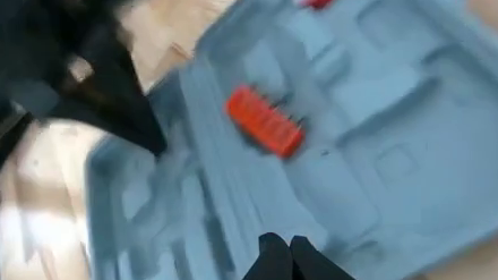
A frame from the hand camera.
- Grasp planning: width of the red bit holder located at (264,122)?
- I'd estimate 20 millimetres.
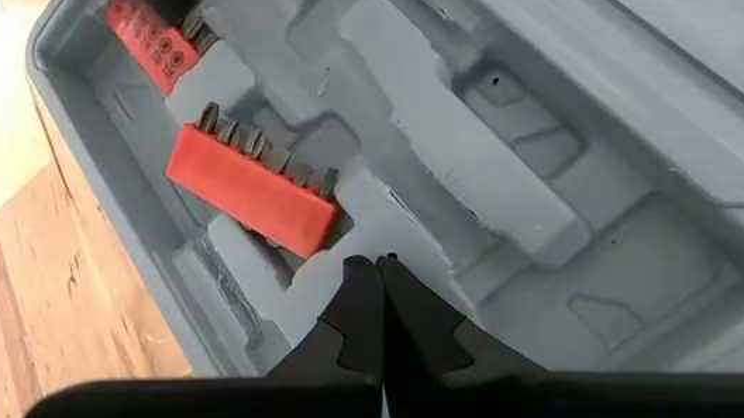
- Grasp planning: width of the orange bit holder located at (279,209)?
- I'd estimate 17 millimetres.
